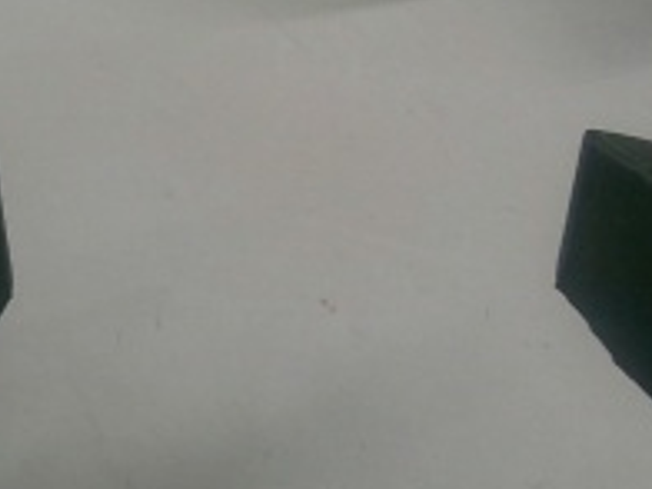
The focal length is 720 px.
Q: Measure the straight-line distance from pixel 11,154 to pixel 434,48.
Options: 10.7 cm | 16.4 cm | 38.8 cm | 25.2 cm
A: 16.4 cm
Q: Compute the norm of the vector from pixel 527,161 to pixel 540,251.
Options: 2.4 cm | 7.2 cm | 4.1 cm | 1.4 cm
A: 4.1 cm
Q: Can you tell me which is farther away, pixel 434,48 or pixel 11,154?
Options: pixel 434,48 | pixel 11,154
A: pixel 434,48
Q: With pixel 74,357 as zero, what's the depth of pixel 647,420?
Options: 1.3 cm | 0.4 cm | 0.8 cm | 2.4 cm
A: 2.4 cm
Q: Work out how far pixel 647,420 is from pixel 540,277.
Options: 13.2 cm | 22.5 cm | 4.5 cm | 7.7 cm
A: 4.5 cm
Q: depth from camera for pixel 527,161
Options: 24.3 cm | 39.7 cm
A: 24.3 cm
